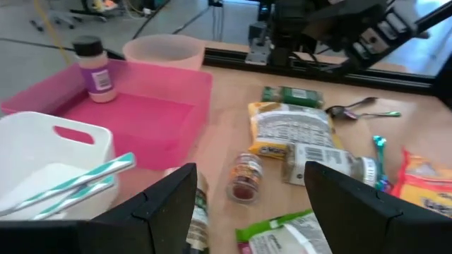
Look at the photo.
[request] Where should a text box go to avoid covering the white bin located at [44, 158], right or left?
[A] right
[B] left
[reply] [A]
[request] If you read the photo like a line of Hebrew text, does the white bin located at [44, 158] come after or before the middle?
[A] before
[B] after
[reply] [B]
